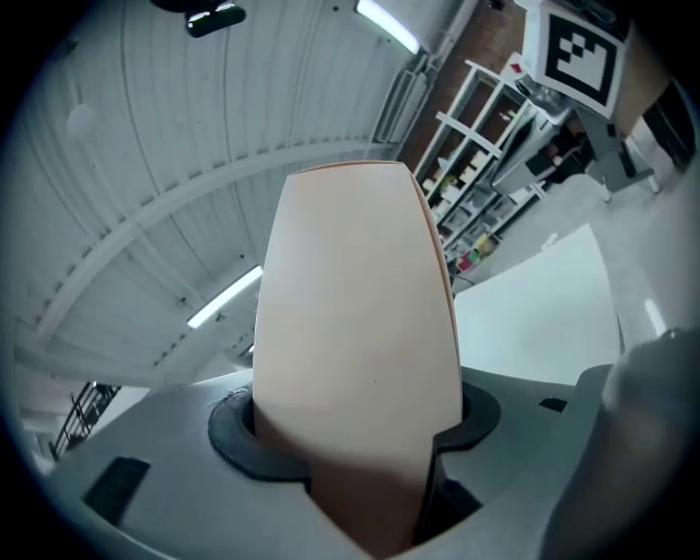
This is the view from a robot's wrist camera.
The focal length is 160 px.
(1) checking depth order, point (210, 335) or point (209, 252) nearer the camera? Answer in a sentence.
Solution: It looks like point (209, 252) is nearer.
(2) please estimate depth for point (434, 167)
Give it in cm. Answer in a sentence.
Solution: I'd say 262 cm.
(3) How much distance separates the camera from point (211, 375), in cm? Tell me briefly.
Solution: Somewhere near 271 cm.
(4) how far is point (462, 182) from point (211, 375) in real life
Give it in cm. Tell me briefly.
Solution: Close to 636 cm.
(5) How far from the camera would you say point (391, 144) is, in cm? Tell me briefly.
Solution: 277 cm from the camera.
(6) Give me the depth of point (352, 141). Give it in cm. Tell me briefly.
Solution: Somewhere near 225 cm.
(7) How far away from the viewer does point (462, 182) sit, in cm? Tell me briefly.
Solution: Maybe 232 cm.
(8) Please determine how far apart point (210, 335) and point (434, 167) are. Give it in cm. Tell me briefly.
Solution: Close to 545 cm.
